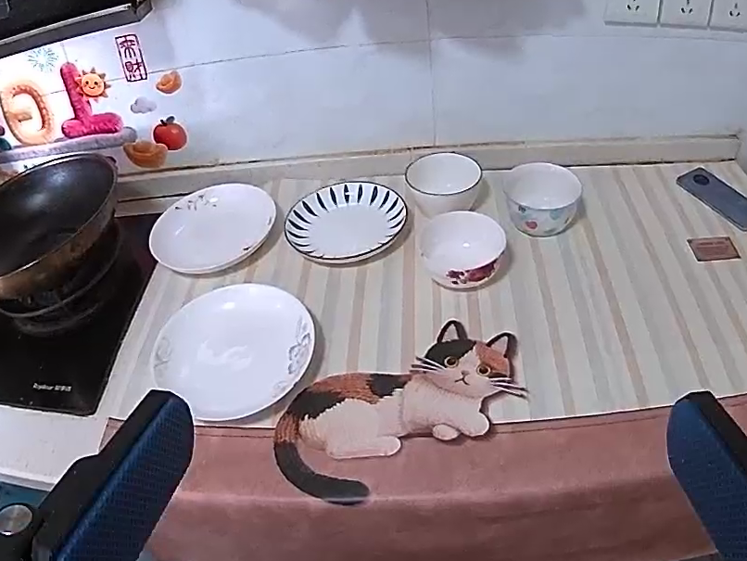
Quick one: is the red-flowered bowl at (463, 248) under 5.4 cm wide? Format: JSON Answer: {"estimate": false}
Please compute the straight-line distance between the red-flowered bowl at (463, 248) and the blue-striped plate at (346, 220). [cm] Format: JSON Answer: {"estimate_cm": 19.4}
More than 4 cm wide: is that true of the white bowl at (443, 182)? Format: JSON Answer: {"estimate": true}
